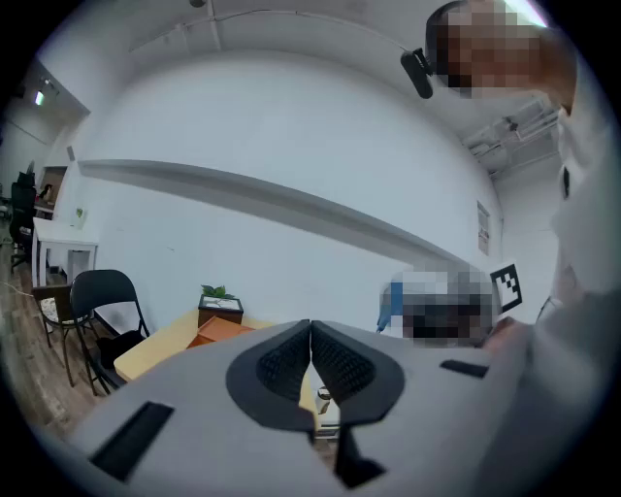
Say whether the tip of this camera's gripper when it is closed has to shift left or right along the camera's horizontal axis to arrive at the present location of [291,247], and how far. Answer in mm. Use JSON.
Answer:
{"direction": "left", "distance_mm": 124}

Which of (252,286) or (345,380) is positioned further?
(252,286)

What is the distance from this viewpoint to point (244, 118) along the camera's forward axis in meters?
0.713

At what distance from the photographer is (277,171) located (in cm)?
72.5

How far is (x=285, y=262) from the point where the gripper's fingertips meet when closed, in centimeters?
77.1

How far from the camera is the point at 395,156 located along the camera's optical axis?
885 mm

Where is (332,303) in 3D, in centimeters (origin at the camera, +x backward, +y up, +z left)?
(-89.6, -35.3, -13.7)

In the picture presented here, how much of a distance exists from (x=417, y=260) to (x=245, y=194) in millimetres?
1362

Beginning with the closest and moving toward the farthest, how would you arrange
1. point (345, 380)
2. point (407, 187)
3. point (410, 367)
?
point (410, 367) → point (345, 380) → point (407, 187)

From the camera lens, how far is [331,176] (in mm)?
778

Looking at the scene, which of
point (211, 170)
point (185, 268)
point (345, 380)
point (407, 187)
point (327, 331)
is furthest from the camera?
point (407, 187)

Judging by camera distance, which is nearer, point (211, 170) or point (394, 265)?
point (211, 170)

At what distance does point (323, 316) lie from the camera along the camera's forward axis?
2.891 feet

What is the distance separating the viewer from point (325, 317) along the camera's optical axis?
34.77 inches

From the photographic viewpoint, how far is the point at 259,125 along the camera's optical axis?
2.386ft

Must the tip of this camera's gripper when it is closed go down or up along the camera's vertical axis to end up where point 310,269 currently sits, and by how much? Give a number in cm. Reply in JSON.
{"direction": "down", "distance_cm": 7.7}

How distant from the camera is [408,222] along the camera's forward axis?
0.850 metres

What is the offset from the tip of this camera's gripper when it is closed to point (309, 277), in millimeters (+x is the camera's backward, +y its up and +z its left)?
(-772, -124, 19)

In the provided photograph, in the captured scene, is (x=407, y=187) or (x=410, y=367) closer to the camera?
(x=410, y=367)

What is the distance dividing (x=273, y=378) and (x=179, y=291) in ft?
3.570

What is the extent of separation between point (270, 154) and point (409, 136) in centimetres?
120.4

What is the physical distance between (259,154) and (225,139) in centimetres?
26.3

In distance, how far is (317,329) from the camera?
0.095m

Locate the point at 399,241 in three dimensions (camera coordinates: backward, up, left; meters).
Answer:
(-1.009, 0.053, -0.669)

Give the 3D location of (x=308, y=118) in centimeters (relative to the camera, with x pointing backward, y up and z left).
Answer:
(-78.7, 86.2, 1.8)

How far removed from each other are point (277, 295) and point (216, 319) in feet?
1.215

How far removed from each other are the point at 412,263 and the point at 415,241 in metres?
0.191
